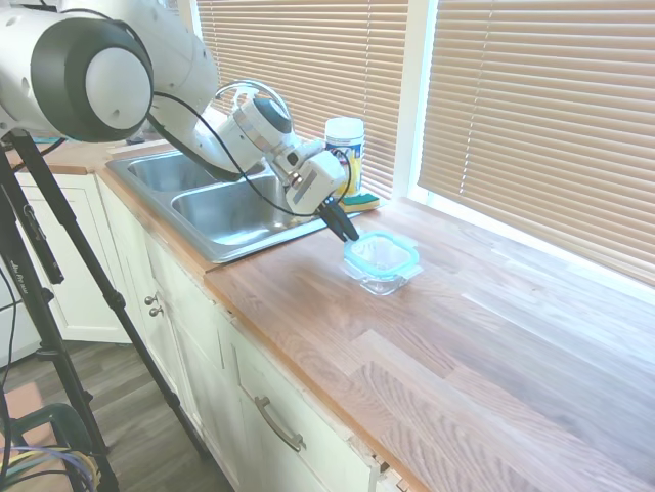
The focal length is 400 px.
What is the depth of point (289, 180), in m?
0.823
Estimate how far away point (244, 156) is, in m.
0.732
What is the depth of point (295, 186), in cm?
82.0
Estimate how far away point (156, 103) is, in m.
0.527
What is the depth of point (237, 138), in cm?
71.8
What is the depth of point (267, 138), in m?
0.724
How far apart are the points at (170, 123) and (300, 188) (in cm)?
32.0
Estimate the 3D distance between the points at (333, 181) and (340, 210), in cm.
8.8
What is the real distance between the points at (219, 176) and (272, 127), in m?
0.134
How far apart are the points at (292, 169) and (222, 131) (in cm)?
14.6
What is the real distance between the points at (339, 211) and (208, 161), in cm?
27.0
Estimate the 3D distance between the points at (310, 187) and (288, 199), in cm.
10.6
